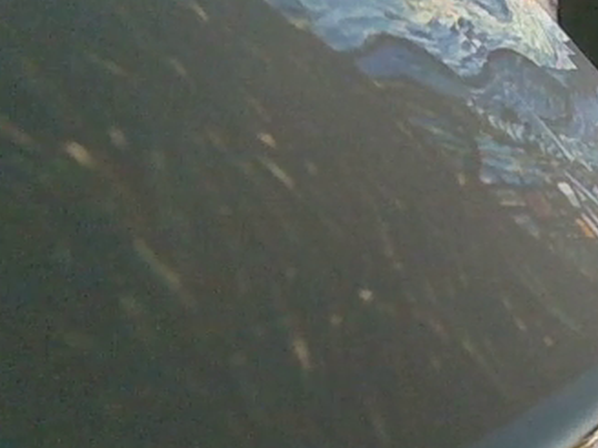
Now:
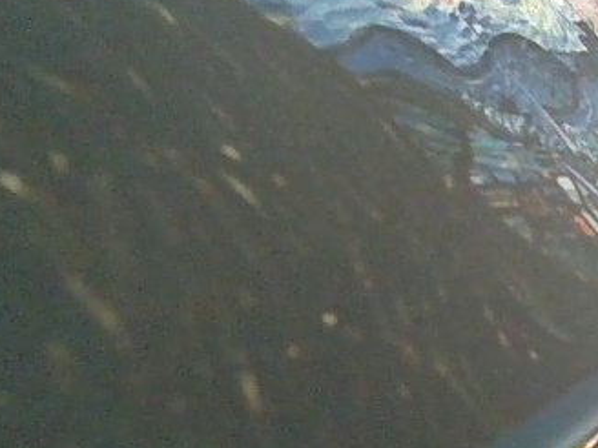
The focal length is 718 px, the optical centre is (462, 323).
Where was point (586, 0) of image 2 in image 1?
hidden
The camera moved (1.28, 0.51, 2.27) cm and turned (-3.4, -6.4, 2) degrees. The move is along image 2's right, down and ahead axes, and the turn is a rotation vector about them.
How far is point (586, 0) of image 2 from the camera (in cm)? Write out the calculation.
In image 1: hidden, so can't triangulate
Estimated depth ≈ 41.1 cm
